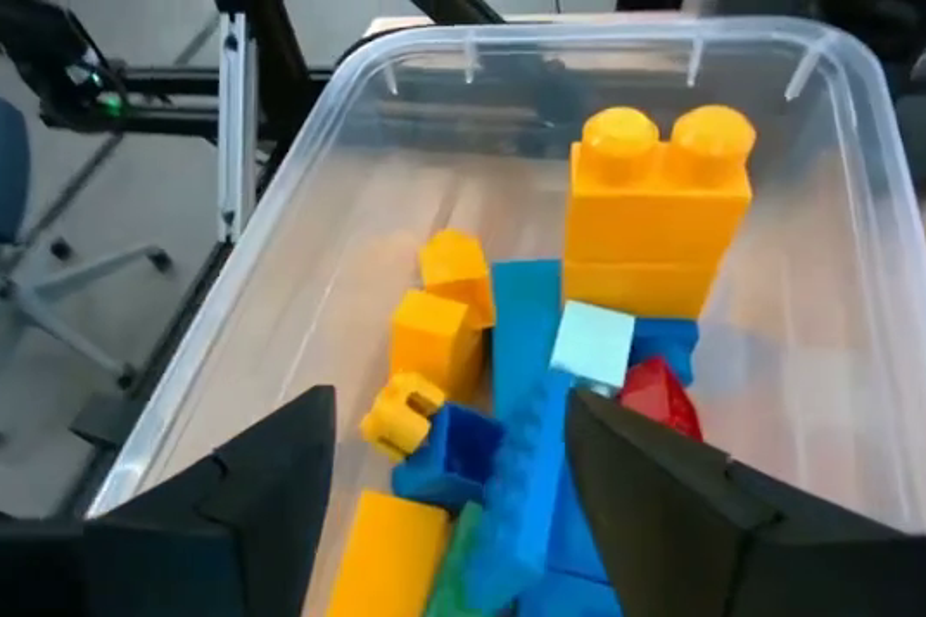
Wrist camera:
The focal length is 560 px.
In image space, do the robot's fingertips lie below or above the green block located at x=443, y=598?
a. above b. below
a

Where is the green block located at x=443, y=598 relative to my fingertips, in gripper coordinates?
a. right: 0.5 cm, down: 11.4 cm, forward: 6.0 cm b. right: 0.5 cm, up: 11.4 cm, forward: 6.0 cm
a

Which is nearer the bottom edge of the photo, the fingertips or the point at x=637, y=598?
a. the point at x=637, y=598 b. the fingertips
a

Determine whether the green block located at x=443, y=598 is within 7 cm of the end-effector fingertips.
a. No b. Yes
a

